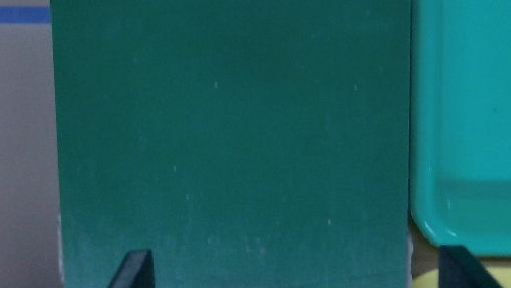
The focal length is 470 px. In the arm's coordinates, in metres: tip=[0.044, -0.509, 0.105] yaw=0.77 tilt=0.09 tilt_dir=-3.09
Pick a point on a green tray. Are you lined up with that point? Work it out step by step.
Green tray: pixel (495, 104)
Spot straight below the gripper: (293, 220)
Offset right in the picture: about 0.110 m
Offset up in the picture: about 0.041 m
Picture right, in the arm's axes = (cos(yaw), sin(yaw)) = (cos(0.77), sin(0.77)) = (0.718, 0.696)
Picture up, in the arm's axes = (-sin(yaw), cos(yaw)) = (-0.696, 0.718)
Move = offset right * picture right + offset up * picture up = 0.110 * (0.718, 0.696) + 0.041 * (-0.696, 0.718) = (0.050, 0.106) m
Target = tip + move = (0.044, -0.509) + (0.050, 0.106) = (0.094, -0.403) m
Distance to move = sqrt(0.050^2 + 0.106^2) = 0.117 m
Lined up (within 0.02 m)? 0.117 >= 0.02, so no
